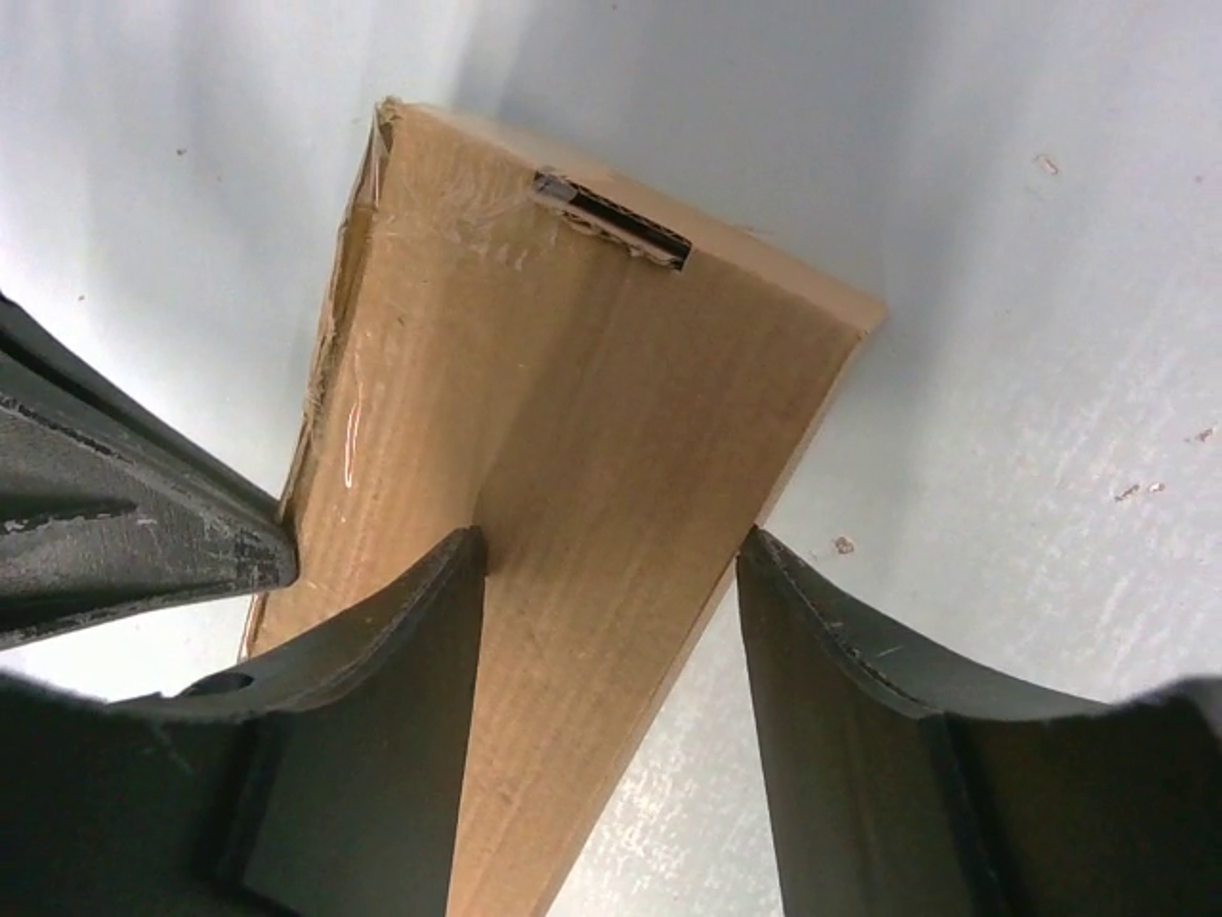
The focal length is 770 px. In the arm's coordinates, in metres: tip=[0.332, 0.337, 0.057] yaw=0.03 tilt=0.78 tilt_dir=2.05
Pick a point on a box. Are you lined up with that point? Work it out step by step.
Box: at (573, 402)
Going straight down, the gripper lands at: (601, 535)
Offset right in the picture: about -0.001 m
Offset up in the picture: about 0.028 m
Picture right, in the arm's axes = (cos(yaw), sin(yaw)) = (cos(0.03), sin(0.03)) = (1.000, 0.030)
Picture up, in the arm's axes = (-sin(yaw), cos(yaw)) = (-0.030, 1.000)
Move = offset right * picture right + offset up * picture up = -0.001 * (1.000, 0.030) + 0.028 * (-0.030, 1.000) = (-0.002, 0.028) m
Target = tip + move = (0.332, 0.337) + (-0.002, 0.028) = (0.330, 0.365) m
Distance to move = sqrt((-0.002)^2 + 0.028^2) = 0.028 m
Lined up (within 0.02 m)? 0.028 >= 0.02, so no
